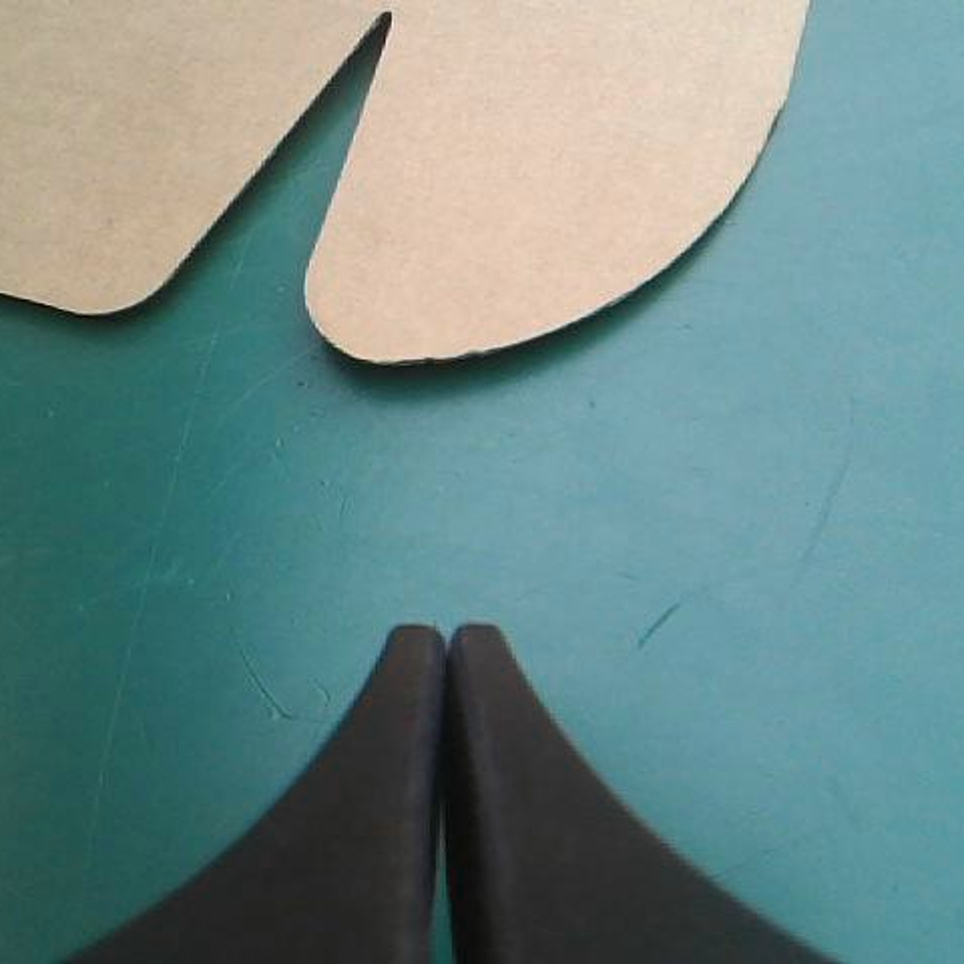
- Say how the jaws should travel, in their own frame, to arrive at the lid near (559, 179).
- Right: 28 mm, up: 47 mm and forward: 137 mm.
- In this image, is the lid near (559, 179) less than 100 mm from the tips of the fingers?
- No.
